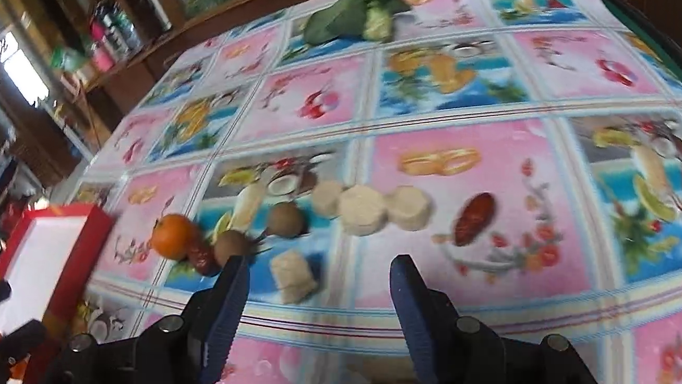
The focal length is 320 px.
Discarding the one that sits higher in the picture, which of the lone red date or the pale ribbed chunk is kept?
the pale ribbed chunk
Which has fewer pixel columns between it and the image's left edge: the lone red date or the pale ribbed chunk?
the pale ribbed chunk
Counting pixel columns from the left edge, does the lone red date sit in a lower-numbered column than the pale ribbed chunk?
no
